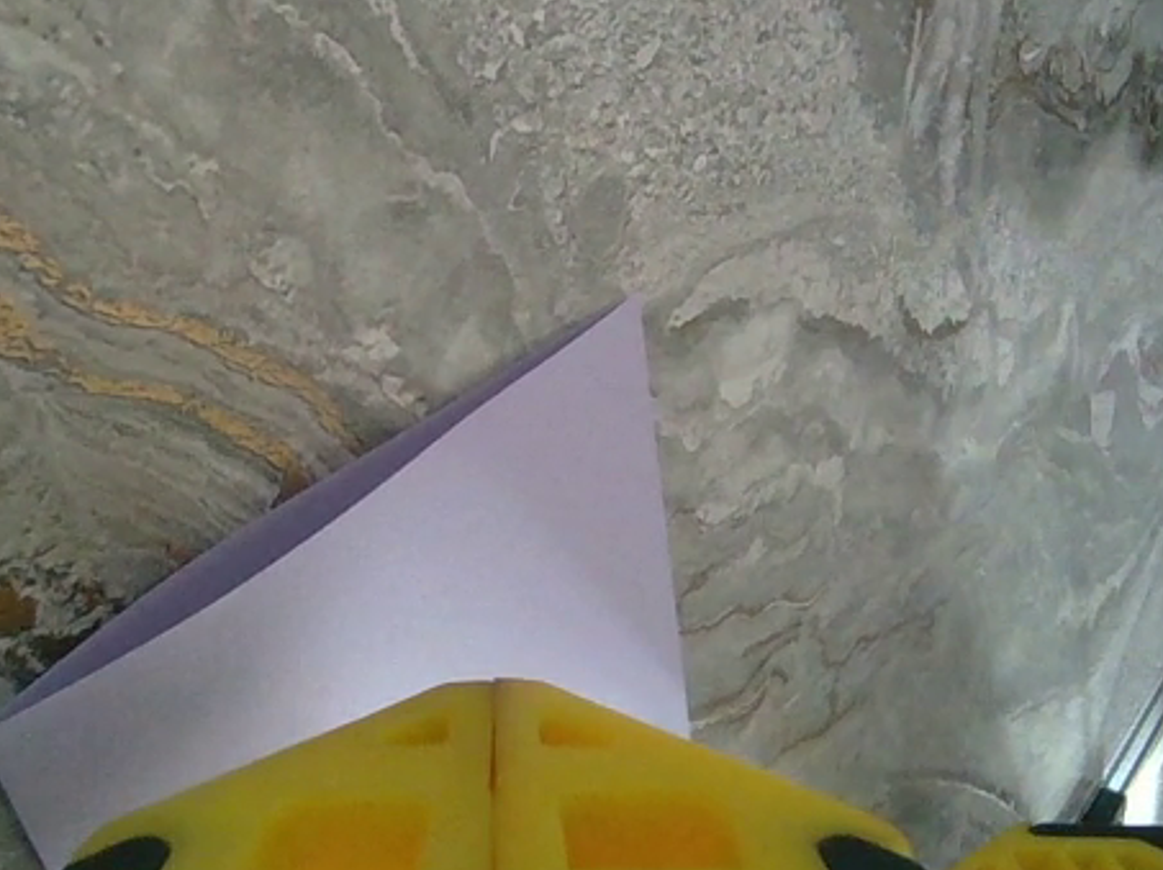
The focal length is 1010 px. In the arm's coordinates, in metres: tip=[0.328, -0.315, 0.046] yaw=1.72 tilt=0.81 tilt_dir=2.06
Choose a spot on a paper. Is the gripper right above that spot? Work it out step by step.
Paper: pixel (489, 545)
Where the gripper would land: (312, 639)
Gap right in the image ~ 0.028 m
Gap up in the image ~ 0.003 m
Image right, in the arm's axes = (cos(yaw), sin(yaw)) = (cos(1.72), sin(1.72)) = (-0.149, 0.989)
Image up, in the arm's axes = (-sin(yaw), cos(yaw)) = (-0.989, -0.149)
Move = gap right * image right + gap up * image up = 0.028 * (-0.149, 0.989) + 0.003 * (-0.989, -0.149) = (-0.007, 0.027) m
Goal = tip + move = (0.328, -0.315) + (-0.007, 0.027) = (0.321, -0.288) m
Length of the move = sqrt((-0.007)**2 + 0.027**2) = 0.028 m
Lined up (within 0.02 m)? 0.028 >= 0.02, so no
